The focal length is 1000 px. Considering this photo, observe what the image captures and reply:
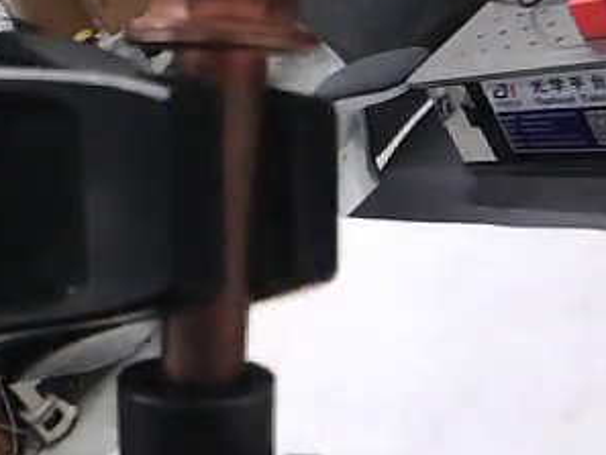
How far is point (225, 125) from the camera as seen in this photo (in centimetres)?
10.3

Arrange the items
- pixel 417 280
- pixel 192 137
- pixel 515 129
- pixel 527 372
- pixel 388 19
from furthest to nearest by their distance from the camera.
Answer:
pixel 388 19 → pixel 515 129 → pixel 417 280 → pixel 527 372 → pixel 192 137

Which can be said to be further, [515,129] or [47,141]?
[515,129]

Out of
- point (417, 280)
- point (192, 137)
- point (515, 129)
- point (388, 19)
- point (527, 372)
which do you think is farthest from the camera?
point (388, 19)

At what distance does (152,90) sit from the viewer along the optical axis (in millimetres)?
102

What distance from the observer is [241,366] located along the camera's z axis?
10.9 centimetres

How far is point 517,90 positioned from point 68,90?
2.324ft

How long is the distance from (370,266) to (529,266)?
0.424ft

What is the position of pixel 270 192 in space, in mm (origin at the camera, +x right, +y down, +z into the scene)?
(-4, -4, 109)

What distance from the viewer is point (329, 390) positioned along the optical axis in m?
0.617

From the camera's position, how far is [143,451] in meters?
0.105

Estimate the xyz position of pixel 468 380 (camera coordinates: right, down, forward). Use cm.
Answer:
(9.0, 8.5, 56.4)

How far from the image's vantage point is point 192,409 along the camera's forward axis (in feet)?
0.341

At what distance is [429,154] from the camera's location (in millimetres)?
892

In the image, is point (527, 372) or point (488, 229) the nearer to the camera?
point (527, 372)

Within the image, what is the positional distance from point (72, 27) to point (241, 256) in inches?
105.86

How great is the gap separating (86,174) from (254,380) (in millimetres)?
29

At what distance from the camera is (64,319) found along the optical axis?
107 millimetres

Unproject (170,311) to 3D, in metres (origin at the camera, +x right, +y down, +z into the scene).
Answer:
(-0.014, 0.009, 0.106)

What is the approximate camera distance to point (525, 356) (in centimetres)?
55.6

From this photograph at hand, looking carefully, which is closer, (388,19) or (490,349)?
(490,349)

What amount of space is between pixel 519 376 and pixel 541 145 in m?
0.292
